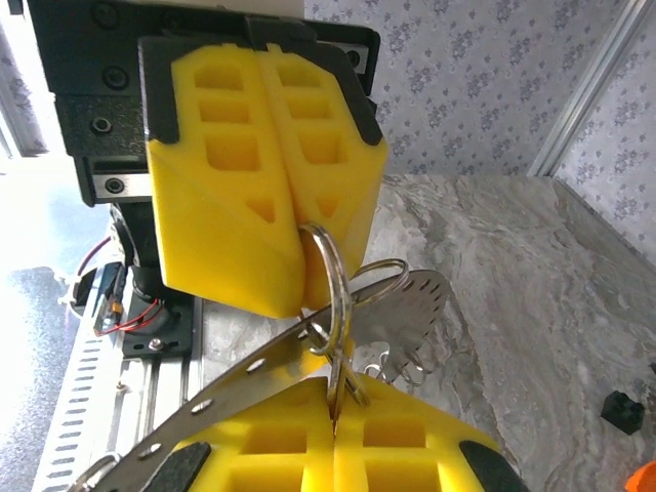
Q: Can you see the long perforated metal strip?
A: yes
